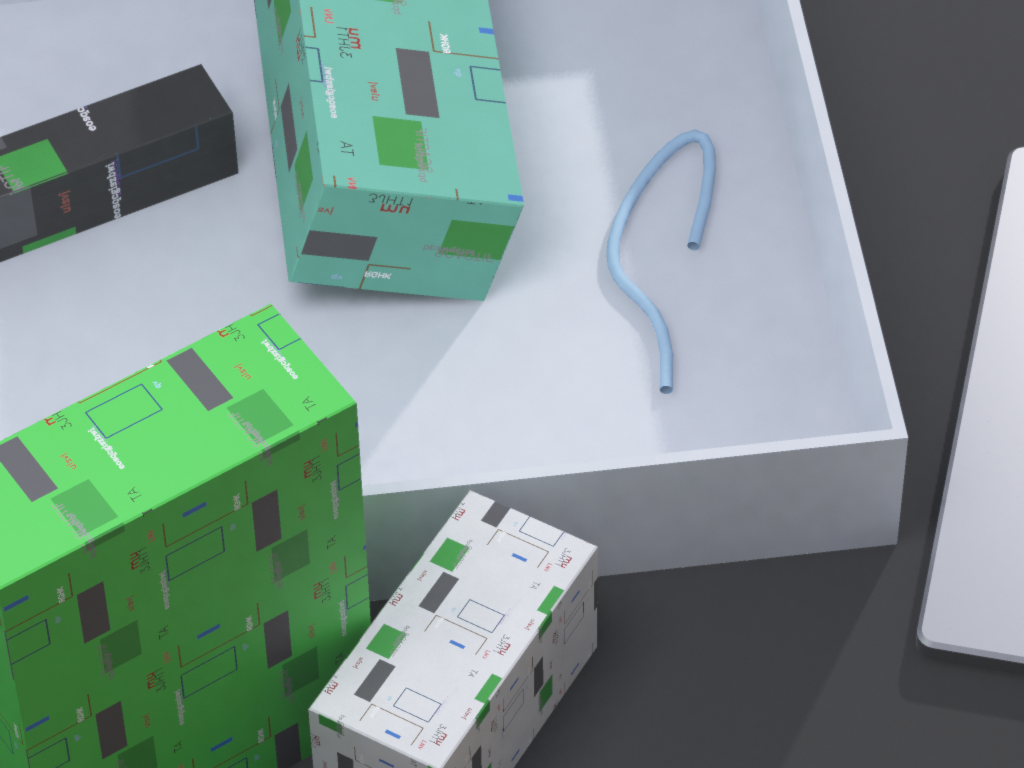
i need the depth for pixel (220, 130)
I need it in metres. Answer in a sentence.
From where the picture was taken, pixel (220, 130) is about 1.88 metres away.
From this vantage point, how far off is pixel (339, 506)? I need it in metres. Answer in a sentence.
The camera sees pixel (339, 506) at a depth of 1.58 metres.
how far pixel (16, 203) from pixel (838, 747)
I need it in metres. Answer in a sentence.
Measured in 3D, the distance from pixel (16, 203) to pixel (838, 747) is 0.47 metres.
